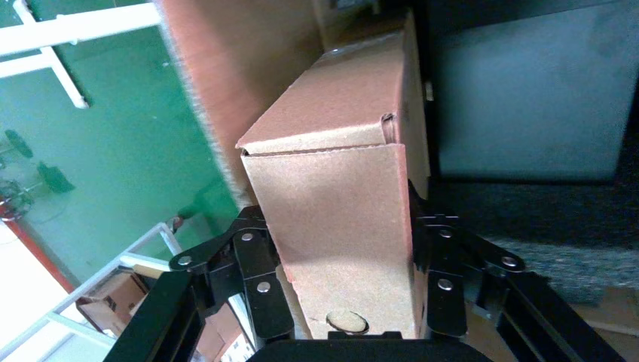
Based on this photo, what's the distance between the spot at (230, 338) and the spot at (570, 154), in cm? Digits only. 137.0
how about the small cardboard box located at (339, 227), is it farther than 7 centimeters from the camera yes
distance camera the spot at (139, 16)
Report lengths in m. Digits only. 0.885
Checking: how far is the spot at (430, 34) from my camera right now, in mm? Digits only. 295
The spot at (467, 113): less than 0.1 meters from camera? no
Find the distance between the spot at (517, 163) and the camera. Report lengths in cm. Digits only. 33.0
